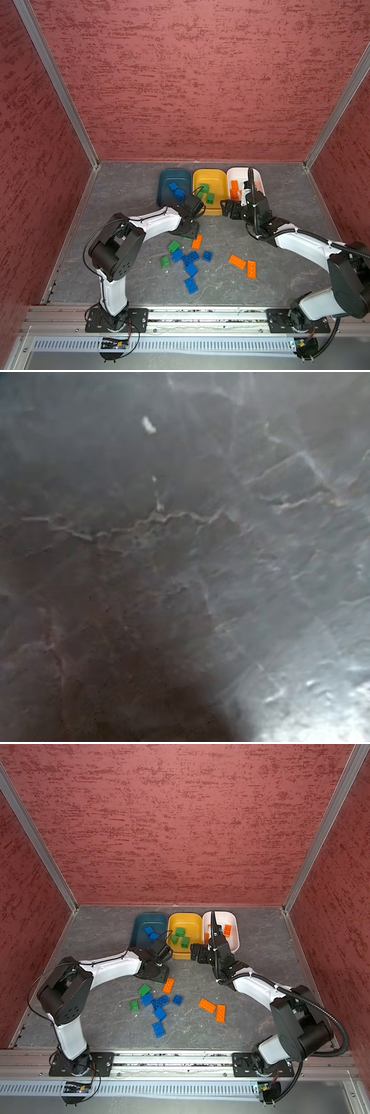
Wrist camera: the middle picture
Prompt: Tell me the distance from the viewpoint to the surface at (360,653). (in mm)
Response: I'd say 109 millimeters.

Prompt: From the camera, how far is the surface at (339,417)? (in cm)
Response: Maybe 10.4 centimeters.

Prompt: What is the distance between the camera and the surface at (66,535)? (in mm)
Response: Roughly 98 millimeters from the viewpoint.

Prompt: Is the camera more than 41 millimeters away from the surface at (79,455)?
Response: Yes.

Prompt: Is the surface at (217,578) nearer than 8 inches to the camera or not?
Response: Yes.

